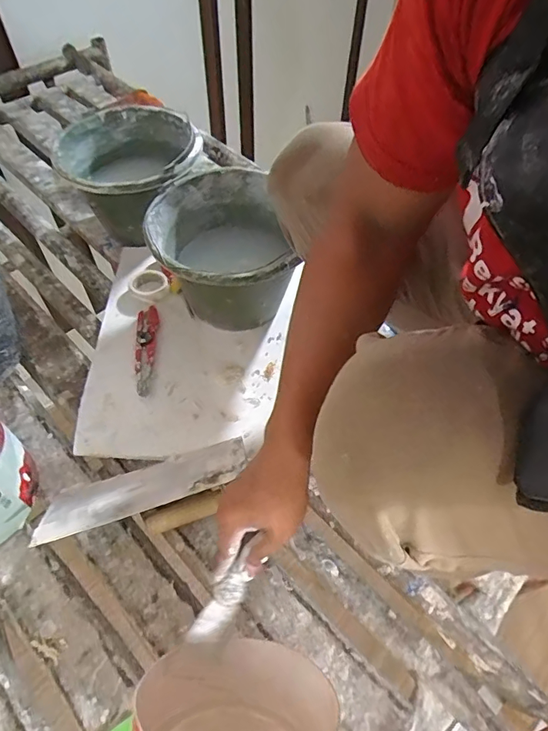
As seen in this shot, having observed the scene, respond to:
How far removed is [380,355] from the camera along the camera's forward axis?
0.28m

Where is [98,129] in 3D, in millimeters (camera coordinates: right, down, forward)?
(-310, -418, 820)

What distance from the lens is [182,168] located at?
2.438 feet

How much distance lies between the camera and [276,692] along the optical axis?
461mm

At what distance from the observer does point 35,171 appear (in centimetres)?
97.3

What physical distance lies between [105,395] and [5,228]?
45.8 centimetres

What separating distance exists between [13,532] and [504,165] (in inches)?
25.46

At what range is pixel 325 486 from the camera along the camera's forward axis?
28.9 cm

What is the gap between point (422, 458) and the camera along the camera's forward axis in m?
0.25

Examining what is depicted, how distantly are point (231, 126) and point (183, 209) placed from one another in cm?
162.2

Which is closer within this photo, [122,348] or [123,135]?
[122,348]

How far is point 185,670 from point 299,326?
1.175ft

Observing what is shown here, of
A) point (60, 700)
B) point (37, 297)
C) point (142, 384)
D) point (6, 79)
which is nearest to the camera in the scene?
point (60, 700)

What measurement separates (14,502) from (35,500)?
4.0 centimetres

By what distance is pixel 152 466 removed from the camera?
625 mm

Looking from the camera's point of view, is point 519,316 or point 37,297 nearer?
point 519,316

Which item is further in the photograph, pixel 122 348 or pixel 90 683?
pixel 122 348

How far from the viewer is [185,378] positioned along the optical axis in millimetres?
705

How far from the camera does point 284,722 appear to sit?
45.2cm

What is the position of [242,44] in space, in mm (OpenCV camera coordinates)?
(-127, -1313, 1889)

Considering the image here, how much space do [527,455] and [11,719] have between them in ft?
1.86

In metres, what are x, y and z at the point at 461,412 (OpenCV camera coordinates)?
(0.102, 0.026, 0.252)

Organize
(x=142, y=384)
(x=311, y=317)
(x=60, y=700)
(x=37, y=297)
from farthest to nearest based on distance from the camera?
(x=37, y=297), (x=142, y=384), (x=60, y=700), (x=311, y=317)
